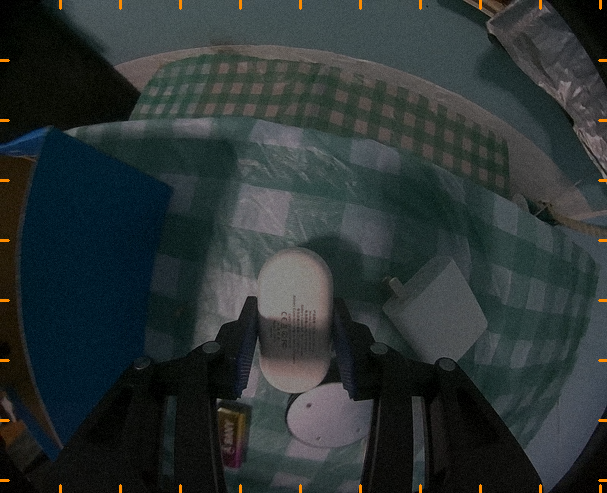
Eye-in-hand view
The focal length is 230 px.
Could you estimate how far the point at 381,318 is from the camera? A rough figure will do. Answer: From where the picture was taken, the point at 381,318 is about 14cm away.
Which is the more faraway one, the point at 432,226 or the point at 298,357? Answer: Of the point at 432,226 and the point at 298,357, the camera is farther from the point at 432,226.
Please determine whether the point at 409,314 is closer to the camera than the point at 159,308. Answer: Yes
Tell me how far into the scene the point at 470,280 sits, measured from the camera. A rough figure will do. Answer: Relative to the camera, the point at 470,280 sits at a depth of 14cm.
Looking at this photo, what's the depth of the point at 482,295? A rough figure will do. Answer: Seen from the camera, the point at 482,295 lies at a depth of 14cm.
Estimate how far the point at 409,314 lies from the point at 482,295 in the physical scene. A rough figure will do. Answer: Between the point at 482,295 and the point at 409,314, the distance is 9cm.
